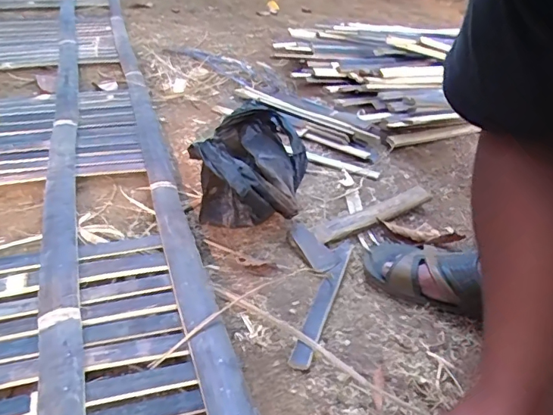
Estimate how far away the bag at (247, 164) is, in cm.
75.9
